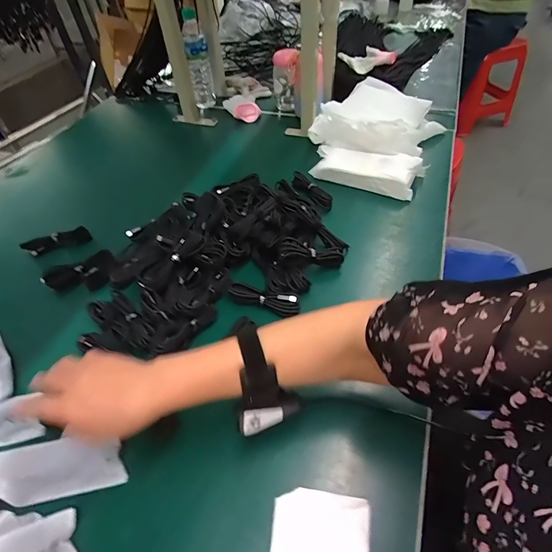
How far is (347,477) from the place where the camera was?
14.93 inches

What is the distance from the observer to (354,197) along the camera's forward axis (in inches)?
27.50

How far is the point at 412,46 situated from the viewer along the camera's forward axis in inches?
47.95

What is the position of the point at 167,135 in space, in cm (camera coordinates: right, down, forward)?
(-35.1, -45.2, 113.6)

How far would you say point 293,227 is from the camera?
1.997ft

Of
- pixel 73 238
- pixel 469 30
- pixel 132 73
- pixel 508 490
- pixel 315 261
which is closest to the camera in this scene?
pixel 508 490

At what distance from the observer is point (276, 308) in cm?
52.3

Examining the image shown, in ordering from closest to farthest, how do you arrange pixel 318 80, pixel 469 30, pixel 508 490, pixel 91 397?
pixel 508 490
pixel 91 397
pixel 318 80
pixel 469 30

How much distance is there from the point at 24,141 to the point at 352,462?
2677mm

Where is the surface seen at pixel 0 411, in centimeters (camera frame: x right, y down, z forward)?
(-33.4, 16.4, 42.7)

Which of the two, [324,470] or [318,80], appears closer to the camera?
[324,470]

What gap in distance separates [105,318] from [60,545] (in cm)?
27.1

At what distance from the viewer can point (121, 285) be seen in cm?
55.9

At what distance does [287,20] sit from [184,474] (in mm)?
1572

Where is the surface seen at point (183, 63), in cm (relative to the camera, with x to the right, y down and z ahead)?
(-21.7, -49.7, 82.5)

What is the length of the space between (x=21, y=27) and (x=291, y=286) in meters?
1.927

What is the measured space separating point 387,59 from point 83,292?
0.959m

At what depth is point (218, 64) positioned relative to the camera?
0.982 meters

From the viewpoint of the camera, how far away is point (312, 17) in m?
0.699

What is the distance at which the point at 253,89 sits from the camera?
101.3 centimetres

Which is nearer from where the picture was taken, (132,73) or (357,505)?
(357,505)

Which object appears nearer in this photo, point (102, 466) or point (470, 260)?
point (102, 466)

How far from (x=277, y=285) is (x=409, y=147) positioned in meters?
0.433
